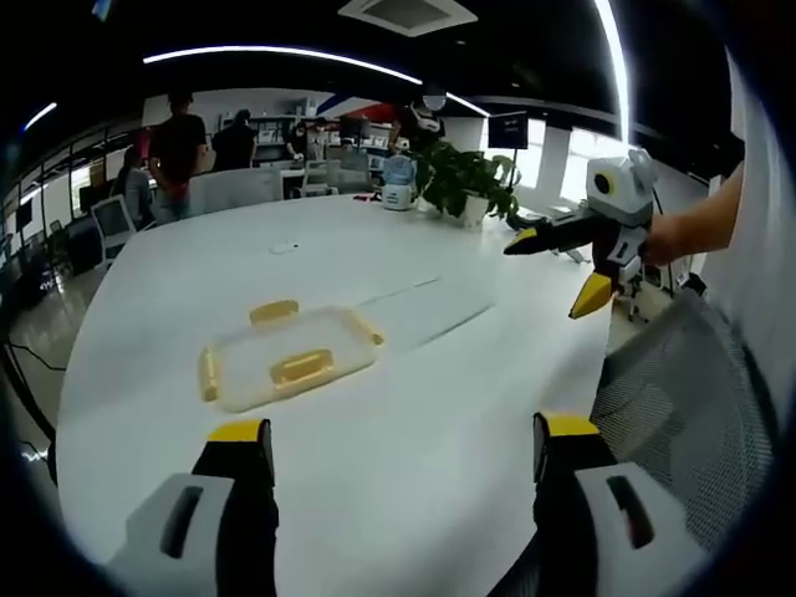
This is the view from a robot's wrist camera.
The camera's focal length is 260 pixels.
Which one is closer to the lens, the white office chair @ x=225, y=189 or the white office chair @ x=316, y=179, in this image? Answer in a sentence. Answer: Looking at the white office chair @ x=225, y=189 and the white office chair @ x=316, y=179, what sits nearer the lens is the white office chair @ x=225, y=189.
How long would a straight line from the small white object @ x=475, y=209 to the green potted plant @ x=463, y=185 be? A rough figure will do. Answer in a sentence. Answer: A straight line from the small white object @ x=475, y=209 to the green potted plant @ x=463, y=185 would be 8 centimeters long.
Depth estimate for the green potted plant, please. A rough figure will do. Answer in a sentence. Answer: In this image, the depth of the green potted plant is roughly 75 centimeters.
